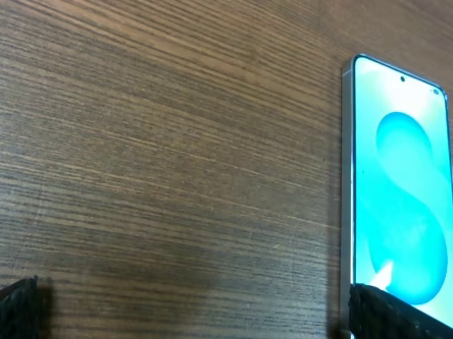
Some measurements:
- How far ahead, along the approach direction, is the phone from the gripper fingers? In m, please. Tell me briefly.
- 0.065 meters or so.
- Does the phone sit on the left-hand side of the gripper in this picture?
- No
